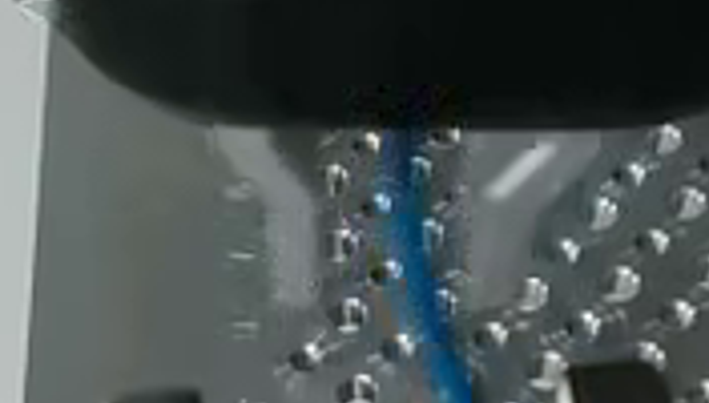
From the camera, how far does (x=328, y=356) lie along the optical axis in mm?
264

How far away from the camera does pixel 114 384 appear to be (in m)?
0.263

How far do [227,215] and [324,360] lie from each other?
48mm

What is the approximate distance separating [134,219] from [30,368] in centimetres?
4.5

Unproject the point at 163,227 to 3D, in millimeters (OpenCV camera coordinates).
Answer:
(-46, 6, 290)

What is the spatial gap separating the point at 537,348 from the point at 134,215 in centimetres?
10.1

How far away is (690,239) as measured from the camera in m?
0.277

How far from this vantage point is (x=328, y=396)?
25.7 centimetres

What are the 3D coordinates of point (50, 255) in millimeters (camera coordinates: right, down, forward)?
(-72, 13, 287)

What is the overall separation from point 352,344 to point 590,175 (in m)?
0.072

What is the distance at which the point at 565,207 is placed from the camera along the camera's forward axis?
11.23 inches

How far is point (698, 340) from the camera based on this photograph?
0.260m

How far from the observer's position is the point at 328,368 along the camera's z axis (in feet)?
0.858

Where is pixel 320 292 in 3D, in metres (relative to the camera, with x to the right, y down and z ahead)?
(-0.008, 0.020, 0.274)

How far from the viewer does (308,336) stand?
10.53 inches

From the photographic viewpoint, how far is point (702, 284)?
0.269 metres
